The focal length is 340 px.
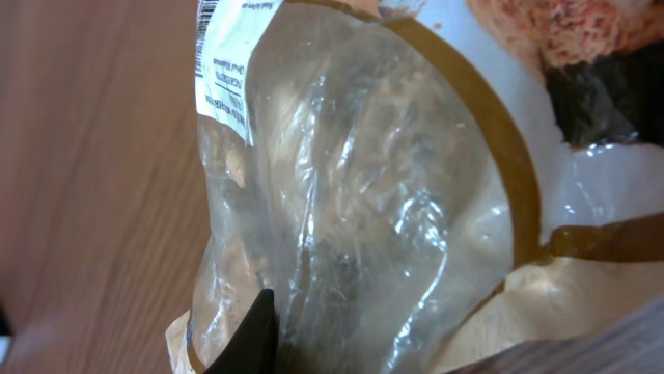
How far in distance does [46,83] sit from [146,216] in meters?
0.183

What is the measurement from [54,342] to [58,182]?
183 mm

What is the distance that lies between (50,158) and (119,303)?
15.9 cm

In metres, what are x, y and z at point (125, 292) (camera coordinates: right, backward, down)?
(-0.166, -0.272, 0.087)

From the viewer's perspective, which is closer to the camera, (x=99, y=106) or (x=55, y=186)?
(x=99, y=106)

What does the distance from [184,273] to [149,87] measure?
0.420 ft

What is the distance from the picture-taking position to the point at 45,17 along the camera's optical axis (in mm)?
293

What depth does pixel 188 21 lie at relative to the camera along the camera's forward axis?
0.200 metres

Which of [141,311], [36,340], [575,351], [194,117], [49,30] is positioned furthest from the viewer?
[36,340]

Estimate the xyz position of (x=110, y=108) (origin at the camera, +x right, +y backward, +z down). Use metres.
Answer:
(-0.167, -0.255, -0.059)

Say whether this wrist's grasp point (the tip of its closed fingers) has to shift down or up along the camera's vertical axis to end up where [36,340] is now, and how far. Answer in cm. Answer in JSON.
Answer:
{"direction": "down", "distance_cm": 14.4}

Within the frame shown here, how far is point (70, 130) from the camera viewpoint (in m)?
0.292

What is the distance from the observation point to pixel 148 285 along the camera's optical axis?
25.2cm

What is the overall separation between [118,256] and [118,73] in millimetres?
143

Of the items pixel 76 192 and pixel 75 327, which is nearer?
pixel 76 192

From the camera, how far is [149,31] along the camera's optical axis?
0.724 ft

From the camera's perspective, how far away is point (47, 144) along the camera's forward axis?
31.8cm

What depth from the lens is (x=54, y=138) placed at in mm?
309

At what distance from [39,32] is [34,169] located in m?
0.133

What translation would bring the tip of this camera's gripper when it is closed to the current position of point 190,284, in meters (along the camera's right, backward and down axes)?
(-0.093, -0.131, 0.031)

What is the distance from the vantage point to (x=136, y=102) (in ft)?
0.776

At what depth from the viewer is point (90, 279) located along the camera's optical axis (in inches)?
11.84

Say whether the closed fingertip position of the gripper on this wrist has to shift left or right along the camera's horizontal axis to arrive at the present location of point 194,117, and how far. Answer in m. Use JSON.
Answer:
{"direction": "left", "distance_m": 0.082}

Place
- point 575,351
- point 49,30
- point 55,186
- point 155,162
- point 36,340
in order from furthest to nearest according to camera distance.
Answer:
point 36,340 > point 55,186 > point 49,30 > point 155,162 > point 575,351

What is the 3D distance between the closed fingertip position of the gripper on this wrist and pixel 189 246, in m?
0.157

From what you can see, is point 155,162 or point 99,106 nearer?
point 155,162

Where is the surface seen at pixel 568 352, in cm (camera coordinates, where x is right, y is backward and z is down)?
(8.2, -11.5, 5.8)
